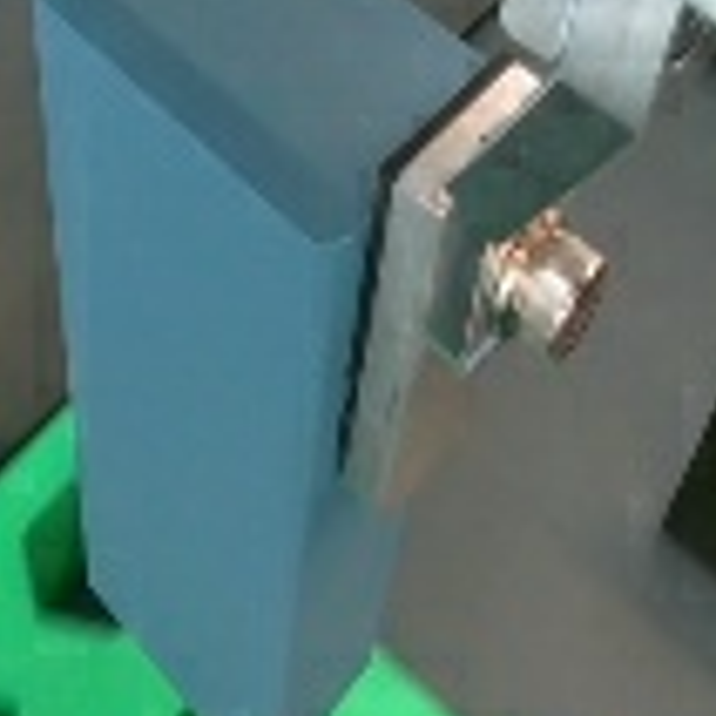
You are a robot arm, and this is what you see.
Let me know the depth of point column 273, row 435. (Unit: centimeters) 13.4 cm
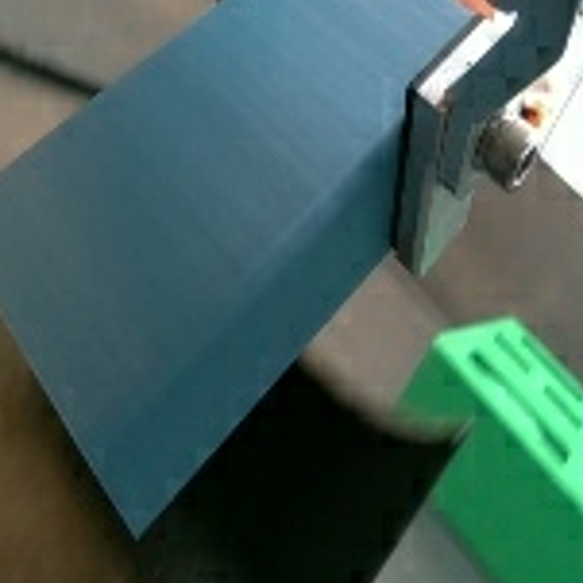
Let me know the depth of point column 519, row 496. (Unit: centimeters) 27.7 cm
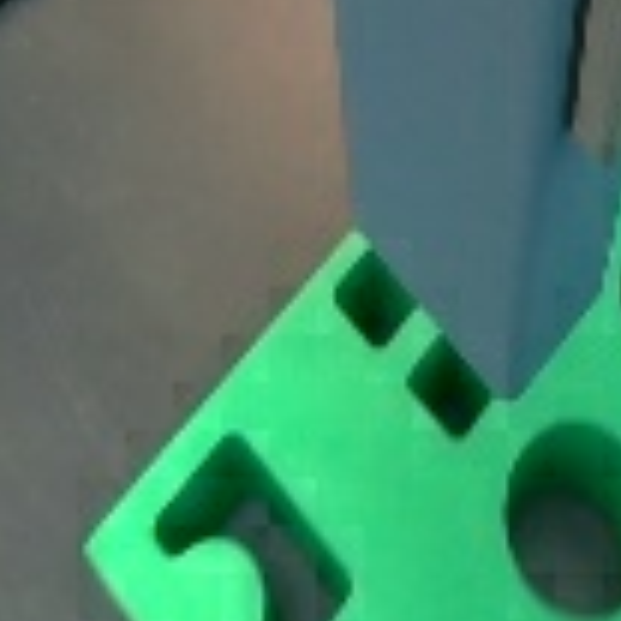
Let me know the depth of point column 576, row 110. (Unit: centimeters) 13.4 cm
